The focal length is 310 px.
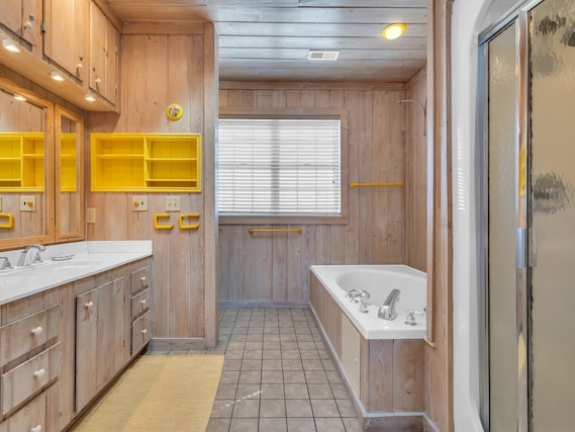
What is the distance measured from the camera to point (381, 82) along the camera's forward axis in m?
3.51

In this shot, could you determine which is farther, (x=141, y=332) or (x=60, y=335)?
(x=141, y=332)

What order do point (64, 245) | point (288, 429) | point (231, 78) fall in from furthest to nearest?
point (231, 78) → point (64, 245) → point (288, 429)

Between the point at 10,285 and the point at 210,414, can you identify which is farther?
the point at 210,414

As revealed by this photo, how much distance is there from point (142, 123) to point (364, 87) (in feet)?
7.86

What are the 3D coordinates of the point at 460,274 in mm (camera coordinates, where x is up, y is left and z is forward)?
(-241, -708, 1305)

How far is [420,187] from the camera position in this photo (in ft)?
10.6

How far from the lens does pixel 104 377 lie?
1.74 metres

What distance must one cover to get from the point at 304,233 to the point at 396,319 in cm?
186

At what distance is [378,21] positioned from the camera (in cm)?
245

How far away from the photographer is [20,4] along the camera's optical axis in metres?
1.42

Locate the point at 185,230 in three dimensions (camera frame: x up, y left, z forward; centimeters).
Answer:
(-12, 84, 249)

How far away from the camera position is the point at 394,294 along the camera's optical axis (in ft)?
7.13

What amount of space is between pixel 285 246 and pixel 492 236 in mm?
2484

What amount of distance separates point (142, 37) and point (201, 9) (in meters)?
0.56

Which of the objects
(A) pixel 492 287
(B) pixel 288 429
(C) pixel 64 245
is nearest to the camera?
(A) pixel 492 287

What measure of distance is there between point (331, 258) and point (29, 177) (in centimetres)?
280

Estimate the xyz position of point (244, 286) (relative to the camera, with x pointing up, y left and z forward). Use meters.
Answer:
(-0.81, 0.50, 3.51)

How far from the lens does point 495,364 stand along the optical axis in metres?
1.17

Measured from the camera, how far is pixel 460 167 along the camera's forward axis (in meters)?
1.31

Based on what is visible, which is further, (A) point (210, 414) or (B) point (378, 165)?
(B) point (378, 165)

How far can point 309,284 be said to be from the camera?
3485 millimetres

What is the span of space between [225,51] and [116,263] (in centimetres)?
209
